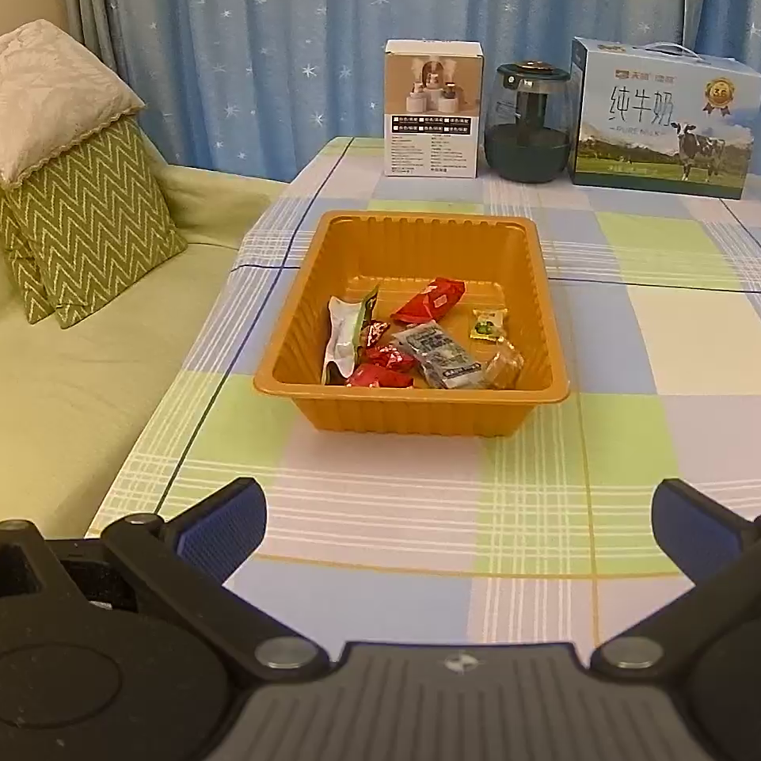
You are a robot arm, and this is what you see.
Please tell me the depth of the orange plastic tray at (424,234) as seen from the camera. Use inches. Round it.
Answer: 23 in from the camera.
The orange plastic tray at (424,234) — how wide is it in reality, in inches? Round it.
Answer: I'd put it at 8 in.
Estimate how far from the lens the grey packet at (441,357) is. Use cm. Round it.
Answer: It's roughly 48 cm from the lens.
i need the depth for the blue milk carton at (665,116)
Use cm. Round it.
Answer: Roughly 77 cm from the viewpoint.
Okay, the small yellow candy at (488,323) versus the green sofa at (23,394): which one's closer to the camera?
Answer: I'd say the small yellow candy.
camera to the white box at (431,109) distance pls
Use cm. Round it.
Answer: About 77 cm.
